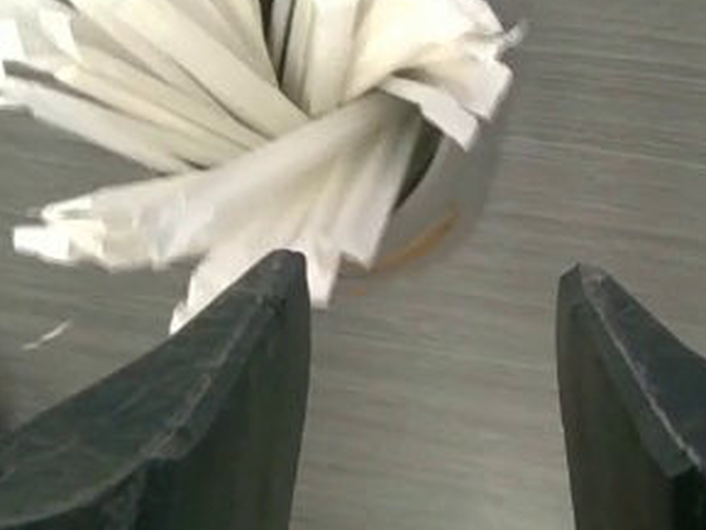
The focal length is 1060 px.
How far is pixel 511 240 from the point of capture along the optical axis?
46.6cm

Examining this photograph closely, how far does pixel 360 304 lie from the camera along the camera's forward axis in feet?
1.566

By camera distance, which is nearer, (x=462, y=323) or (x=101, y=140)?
(x=101, y=140)

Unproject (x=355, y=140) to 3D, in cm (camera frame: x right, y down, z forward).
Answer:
(0.1, -3.2, 26.9)

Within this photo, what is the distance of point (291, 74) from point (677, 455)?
24.9cm

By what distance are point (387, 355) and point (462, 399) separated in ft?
0.126

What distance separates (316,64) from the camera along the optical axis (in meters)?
0.295

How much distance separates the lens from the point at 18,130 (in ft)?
1.687

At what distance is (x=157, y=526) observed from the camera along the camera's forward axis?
73mm

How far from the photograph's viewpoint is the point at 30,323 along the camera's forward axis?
506mm

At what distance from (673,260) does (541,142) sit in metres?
0.077

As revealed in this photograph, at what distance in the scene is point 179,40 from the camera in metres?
0.303

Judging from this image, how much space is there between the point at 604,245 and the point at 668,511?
0.397 metres

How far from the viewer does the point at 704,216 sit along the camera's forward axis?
0.450 m

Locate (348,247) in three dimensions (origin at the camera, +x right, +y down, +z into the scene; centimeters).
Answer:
(-0.1, -0.5, 26.5)

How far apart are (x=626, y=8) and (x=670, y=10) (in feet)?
0.065

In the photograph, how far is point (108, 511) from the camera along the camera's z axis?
0.066m

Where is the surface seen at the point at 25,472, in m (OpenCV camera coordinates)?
(-0.022, 0.014, 0.077)

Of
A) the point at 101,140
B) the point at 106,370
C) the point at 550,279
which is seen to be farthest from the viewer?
the point at 106,370

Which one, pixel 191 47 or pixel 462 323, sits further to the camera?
pixel 462 323

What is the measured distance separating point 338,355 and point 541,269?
97mm

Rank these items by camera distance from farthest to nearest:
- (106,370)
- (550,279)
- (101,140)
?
(106,370)
(550,279)
(101,140)
